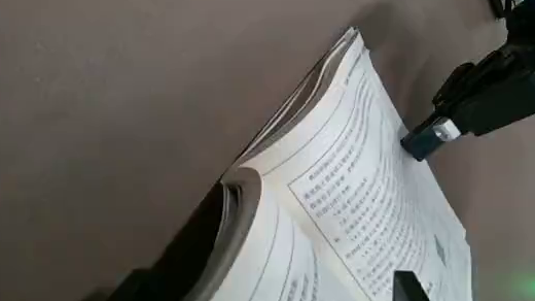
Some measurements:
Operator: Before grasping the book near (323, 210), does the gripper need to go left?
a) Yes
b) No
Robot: b)
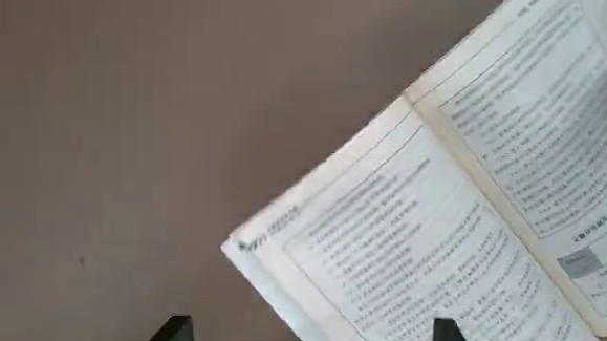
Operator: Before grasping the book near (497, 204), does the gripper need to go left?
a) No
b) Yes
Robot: a)
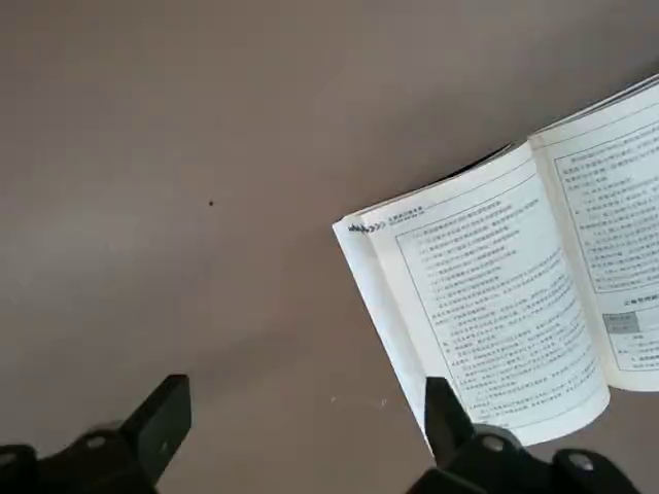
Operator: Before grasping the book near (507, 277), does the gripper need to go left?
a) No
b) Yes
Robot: a)
